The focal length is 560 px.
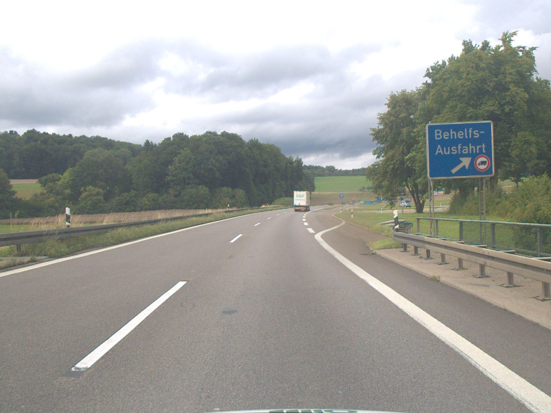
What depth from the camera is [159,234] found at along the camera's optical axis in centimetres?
2746

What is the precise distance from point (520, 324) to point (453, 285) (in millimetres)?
3592

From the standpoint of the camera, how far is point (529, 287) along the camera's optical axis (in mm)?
9536

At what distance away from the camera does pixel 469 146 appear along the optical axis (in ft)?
68.8

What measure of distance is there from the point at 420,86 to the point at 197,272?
61712 millimetres

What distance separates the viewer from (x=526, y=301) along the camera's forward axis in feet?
27.6

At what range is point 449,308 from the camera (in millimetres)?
8286

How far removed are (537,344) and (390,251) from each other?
1174 cm

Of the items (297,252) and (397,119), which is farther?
(397,119)

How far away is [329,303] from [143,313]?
112 inches

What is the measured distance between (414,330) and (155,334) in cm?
313

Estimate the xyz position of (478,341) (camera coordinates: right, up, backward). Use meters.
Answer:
(2.34, -1.48, -6.36)

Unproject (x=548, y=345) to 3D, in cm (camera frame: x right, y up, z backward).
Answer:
(302, -146, -612)

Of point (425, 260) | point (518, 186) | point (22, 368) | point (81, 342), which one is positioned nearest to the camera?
point (22, 368)

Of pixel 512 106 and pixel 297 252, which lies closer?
pixel 297 252

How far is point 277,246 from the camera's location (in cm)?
2042

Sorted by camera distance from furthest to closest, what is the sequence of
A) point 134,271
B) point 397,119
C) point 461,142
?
point 397,119 > point 461,142 > point 134,271

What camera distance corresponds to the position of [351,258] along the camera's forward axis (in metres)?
16.2

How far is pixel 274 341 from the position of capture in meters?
6.28

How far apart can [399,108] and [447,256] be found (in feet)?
195

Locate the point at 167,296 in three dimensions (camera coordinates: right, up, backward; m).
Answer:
(-1.76, -1.41, -9.14)

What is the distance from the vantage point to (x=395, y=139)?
236 feet
